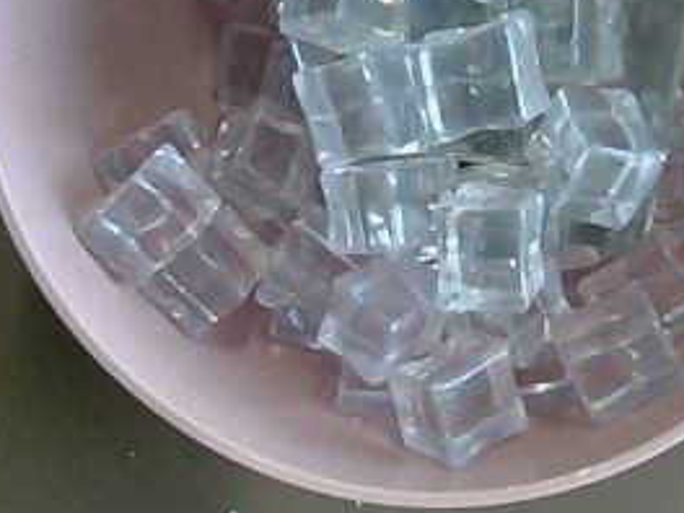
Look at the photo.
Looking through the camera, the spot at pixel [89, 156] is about 30.6 cm away.
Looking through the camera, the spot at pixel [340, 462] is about 27.0 cm away.
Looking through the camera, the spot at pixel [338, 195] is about 27.4 cm away.
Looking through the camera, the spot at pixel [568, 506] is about 35.2 cm away.
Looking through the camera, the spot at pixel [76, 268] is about 27.5 cm away.
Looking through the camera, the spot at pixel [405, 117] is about 26.7 cm away.
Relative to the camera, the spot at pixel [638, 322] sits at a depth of 27.7 cm.
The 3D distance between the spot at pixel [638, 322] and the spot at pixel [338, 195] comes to 7.6 cm.
